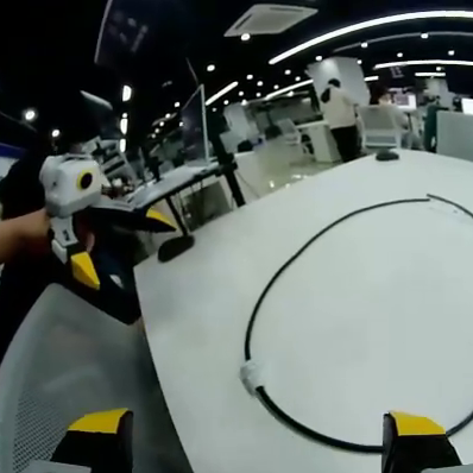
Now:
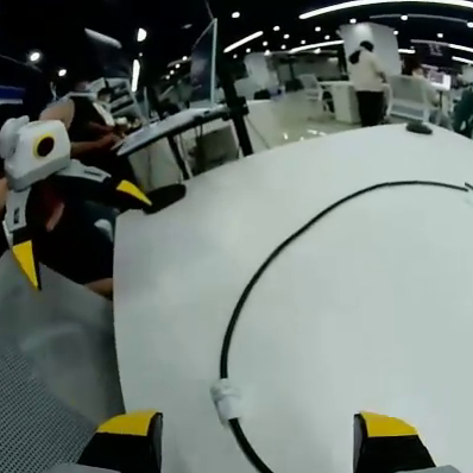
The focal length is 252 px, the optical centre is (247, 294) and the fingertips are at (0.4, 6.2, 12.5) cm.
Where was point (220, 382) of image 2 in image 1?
[246, 363]
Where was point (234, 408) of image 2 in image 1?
[259, 378]
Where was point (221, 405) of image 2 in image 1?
[249, 379]
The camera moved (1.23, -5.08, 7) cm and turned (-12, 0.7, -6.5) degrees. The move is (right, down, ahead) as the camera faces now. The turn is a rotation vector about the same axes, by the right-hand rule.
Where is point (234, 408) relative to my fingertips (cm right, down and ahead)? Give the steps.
In image 1: (259, 378)
Lens distortion: small
Corrected for the turn = (259, 378) rotated by (12, -0.7, 6.5) degrees = (249, 323)
Parallax in y = 323 − 408 = -85 px
Pixels from centre = 323 − 294 = 29 px
Depth = (focal length × move down − pixels from centre × move ahead) ÷ parallax = (252 × (-5.08) − 29 × 7) ÷ (-85) = (-1280.16 − 203) ÷ (-85) = -1483.16 ÷ (-85) = 17.4 cm
Right of the camera ≈ -1.0 cm
Down from the camera ≈ 8.5 cm
From the fingertips = (right, down, depth) − fingertips = (-1.0, 8.5, 17.4) − (0.4, 6.2, 12.5) = (-1.4, 2.3, 4.9) cm
If I closed now, would that point be between the fingertips? no
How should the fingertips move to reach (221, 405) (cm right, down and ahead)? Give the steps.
In image 1: (249, 379)
Lens distortion: small
Corrected for the turn = (249, 379) rotated by (12, -0.7, 6.5) degrees = (240, 323)
Parallax in y = 323 − 405 = -82 px
Pixels from centre = 323 − 294 = 29 px
Depth = (focal length × move down − pixels from centre × move ahead) ÷ parallax = (252 × (-5.08) − 29 × 7) ÷ (-82) = (-1280.16 − 203) ÷ (-82) = -1483.16 ÷ (-82) = 18.1 cm
Right of the camera ≈ -2.0 cm
Down from the camera ≈ 8.6 cm
From the fingertips = (right, down, depth) − fingertips = (-2.0, 8.6, 18.1) − (0.4, 6.2, 12.5) = (-2.4, 2.4, 5.6) cm
If I closed now, would that point be between the fingertips? no
